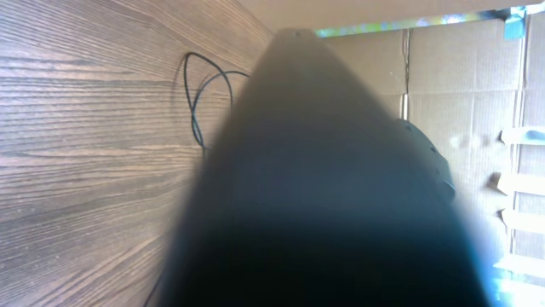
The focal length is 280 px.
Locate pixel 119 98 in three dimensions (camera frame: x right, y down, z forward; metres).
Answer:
(-0.233, -0.084, 0.417)

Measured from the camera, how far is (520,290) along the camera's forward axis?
0.844m

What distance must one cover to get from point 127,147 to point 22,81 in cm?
15.4

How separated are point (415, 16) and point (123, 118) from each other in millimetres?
903

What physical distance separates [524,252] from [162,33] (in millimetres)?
1142

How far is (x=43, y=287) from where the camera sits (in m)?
0.329

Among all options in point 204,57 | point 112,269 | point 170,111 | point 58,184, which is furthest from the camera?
point 204,57

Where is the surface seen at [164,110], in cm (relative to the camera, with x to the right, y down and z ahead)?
(-19.8, -7.9, 50.4)

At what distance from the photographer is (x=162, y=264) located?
20.02 inches

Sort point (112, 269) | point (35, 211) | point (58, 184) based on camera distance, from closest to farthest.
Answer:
point (35, 211) → point (58, 184) → point (112, 269)

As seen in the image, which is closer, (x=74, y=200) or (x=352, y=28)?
(x=74, y=200)

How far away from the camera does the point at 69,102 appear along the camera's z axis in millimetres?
350

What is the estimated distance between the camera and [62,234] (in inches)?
13.66

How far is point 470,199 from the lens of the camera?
2.865ft

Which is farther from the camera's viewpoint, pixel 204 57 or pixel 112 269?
pixel 204 57

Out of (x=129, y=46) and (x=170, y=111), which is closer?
(x=129, y=46)

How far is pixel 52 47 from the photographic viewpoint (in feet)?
1.083

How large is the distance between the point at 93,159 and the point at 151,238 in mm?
176

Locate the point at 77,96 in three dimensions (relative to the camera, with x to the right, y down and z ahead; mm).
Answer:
(-257, -75, 360)

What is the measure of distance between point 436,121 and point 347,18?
441 millimetres

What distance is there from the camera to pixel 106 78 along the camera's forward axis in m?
0.396

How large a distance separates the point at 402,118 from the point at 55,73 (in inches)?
36.15

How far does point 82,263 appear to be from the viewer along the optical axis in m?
0.371
